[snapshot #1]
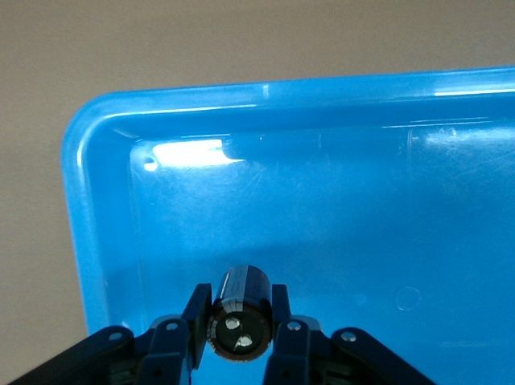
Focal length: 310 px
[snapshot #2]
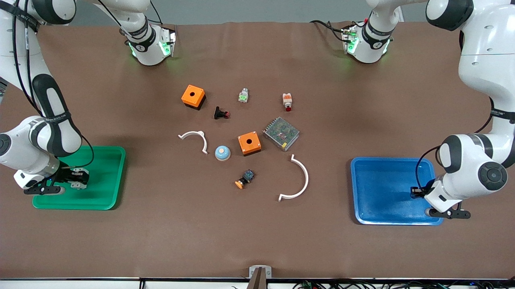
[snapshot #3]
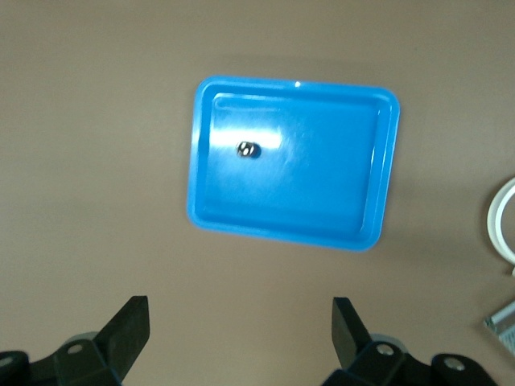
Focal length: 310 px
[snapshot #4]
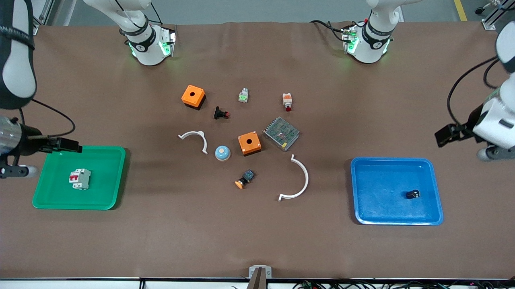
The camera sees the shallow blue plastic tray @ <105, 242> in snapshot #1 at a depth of 17.7 cm.
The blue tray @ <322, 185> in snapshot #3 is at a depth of 54.2 cm.
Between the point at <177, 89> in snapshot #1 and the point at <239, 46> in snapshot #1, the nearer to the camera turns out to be the point at <177, 89> in snapshot #1.
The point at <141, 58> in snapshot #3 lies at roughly 56.1 cm from the camera.
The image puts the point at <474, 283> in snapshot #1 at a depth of 19.3 cm.
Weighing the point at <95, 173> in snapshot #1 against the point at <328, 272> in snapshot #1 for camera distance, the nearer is the point at <95, 173> in snapshot #1.
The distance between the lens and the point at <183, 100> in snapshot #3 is 55.9 cm.
